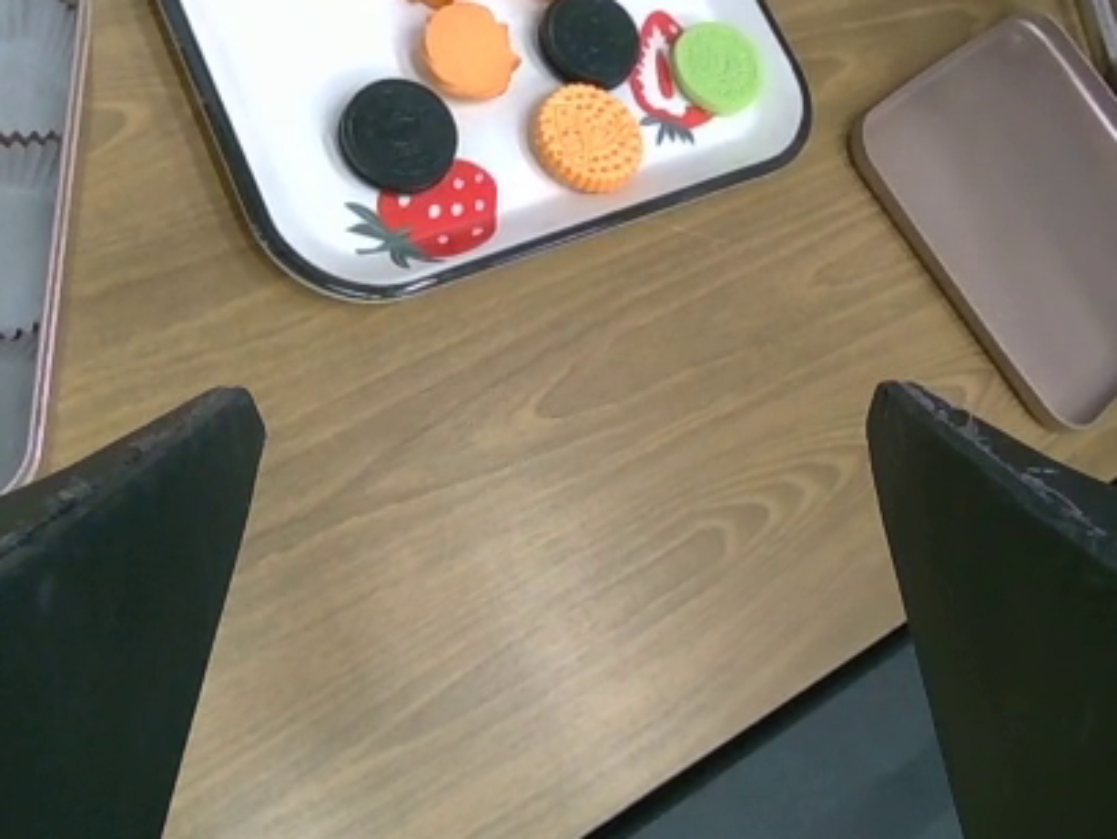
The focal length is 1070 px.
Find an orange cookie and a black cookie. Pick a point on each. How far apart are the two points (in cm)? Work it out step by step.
Orange cookie: pixel (583, 132), depth: about 44.7 cm
Black cookie: pixel (394, 127), depth: about 41.5 cm
Gap in the image plane: about 7.4 cm
Depth gap = 44.7 - 41.5 = 3.2 cm
Distance = sqrt(gap in the image plane^2 + depth gap^2) = sqrt(7.4^2 + 3.2^2) = 8.1 cm
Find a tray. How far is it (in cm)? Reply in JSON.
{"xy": [274, 42], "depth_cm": 41.9}
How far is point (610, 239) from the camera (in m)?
0.46
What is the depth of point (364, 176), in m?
0.41
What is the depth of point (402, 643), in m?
0.37
